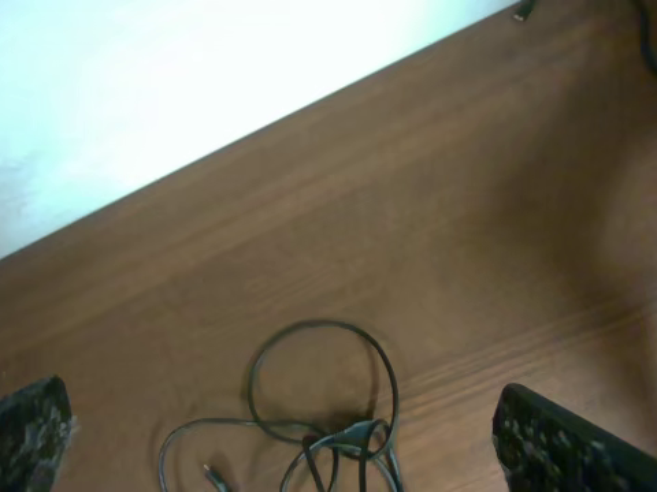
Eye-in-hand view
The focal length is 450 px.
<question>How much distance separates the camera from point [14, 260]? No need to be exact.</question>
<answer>The depth of point [14, 260] is 61 centimeters.</answer>
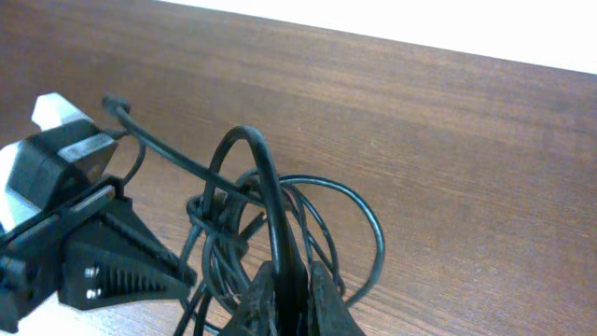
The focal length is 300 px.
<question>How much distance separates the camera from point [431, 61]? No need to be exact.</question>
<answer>The depth of point [431, 61] is 49 centimeters.</answer>
